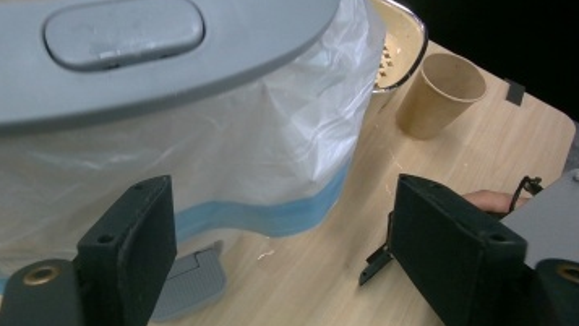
### How big is the beige paper cup at (448, 83) along its longest side? A rough figure will do. Reply in plain English.
Judging from the image, the beige paper cup at (448, 83) is about 4 inches long.

### open gripper how much for the beige paper cup at (448, 83)? A rough figure will do. Reply in plain English.
The beige paper cup at (448, 83) is approximately 2 inches in width.

### Of the two, the grey foot pedal at (195, 281) and the beige paper cup at (448, 83), which is closest to the camera? Reply in plain English.
Weighing the grey foot pedal at (195, 281) against the beige paper cup at (448, 83) for camera distance, the nearer is the grey foot pedal.

